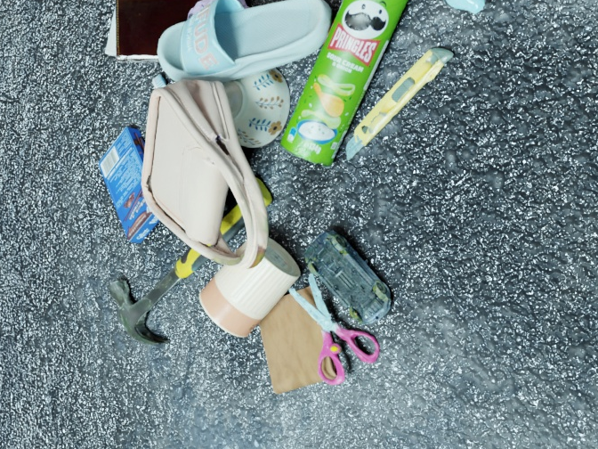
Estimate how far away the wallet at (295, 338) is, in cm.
101.7
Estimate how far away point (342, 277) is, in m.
0.941
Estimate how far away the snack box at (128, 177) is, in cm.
120.1
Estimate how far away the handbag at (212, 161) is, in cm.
98.1
